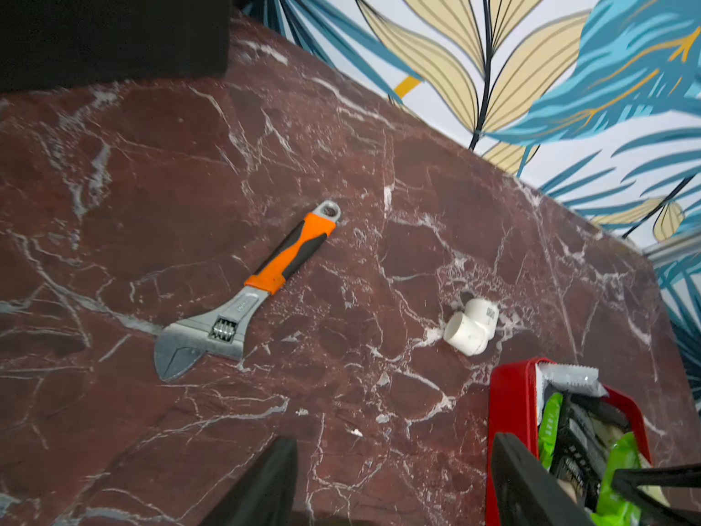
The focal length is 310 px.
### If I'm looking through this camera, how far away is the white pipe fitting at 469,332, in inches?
12.6

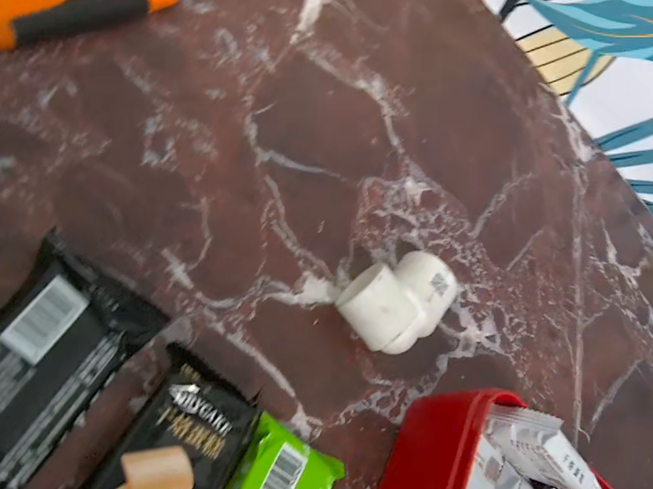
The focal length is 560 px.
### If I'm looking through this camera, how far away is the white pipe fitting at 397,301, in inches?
11.5

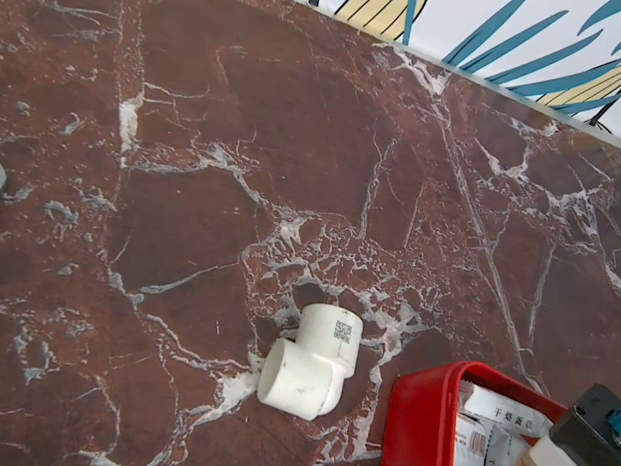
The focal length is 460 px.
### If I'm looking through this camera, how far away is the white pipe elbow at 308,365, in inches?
9.8

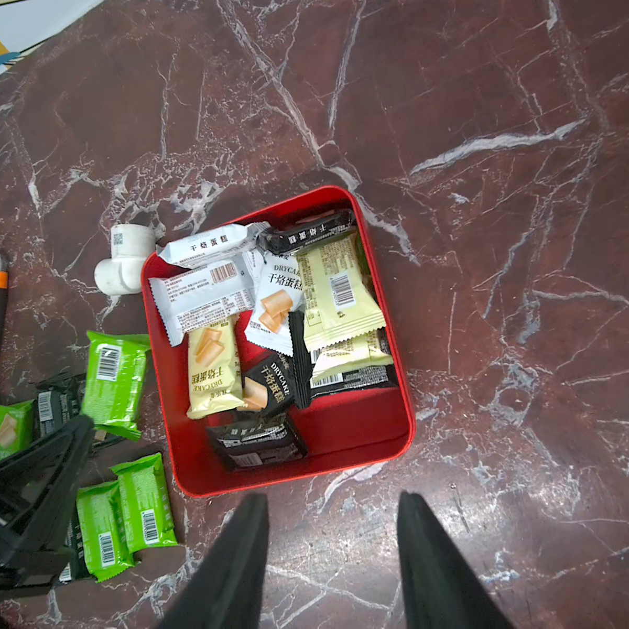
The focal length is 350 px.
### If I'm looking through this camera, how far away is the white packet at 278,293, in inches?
11.2

